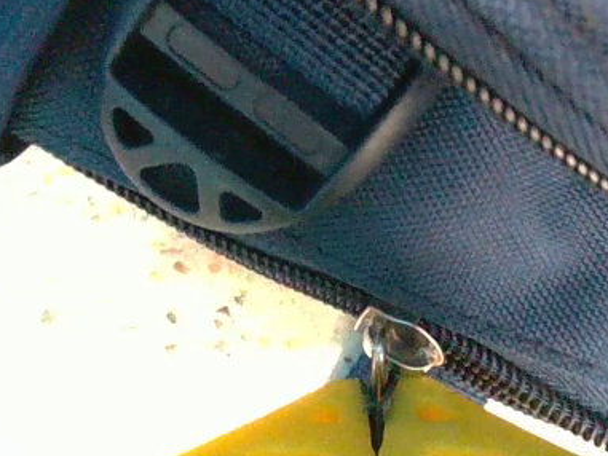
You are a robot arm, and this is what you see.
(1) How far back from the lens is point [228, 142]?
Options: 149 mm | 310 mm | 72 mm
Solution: 72 mm
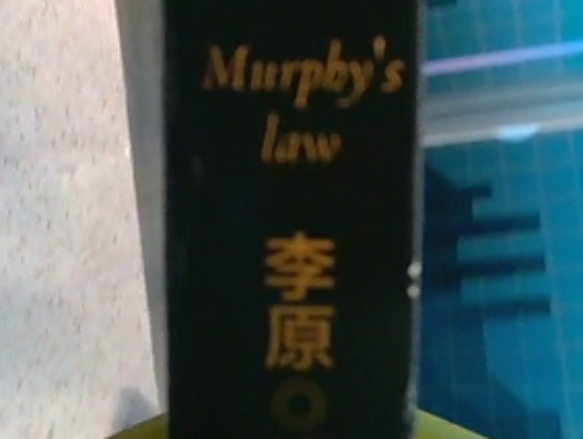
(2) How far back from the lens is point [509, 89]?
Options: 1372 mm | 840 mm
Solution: 840 mm
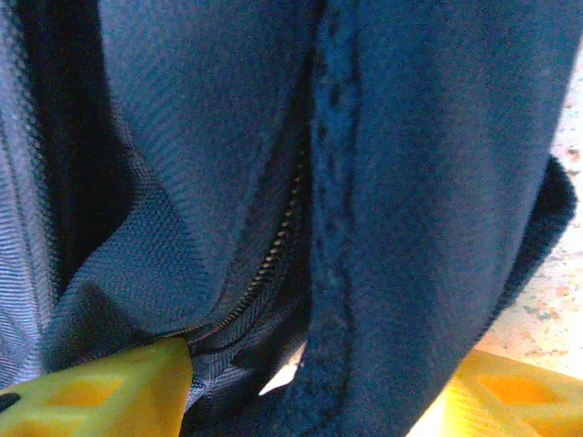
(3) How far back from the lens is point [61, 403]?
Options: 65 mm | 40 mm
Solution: 65 mm
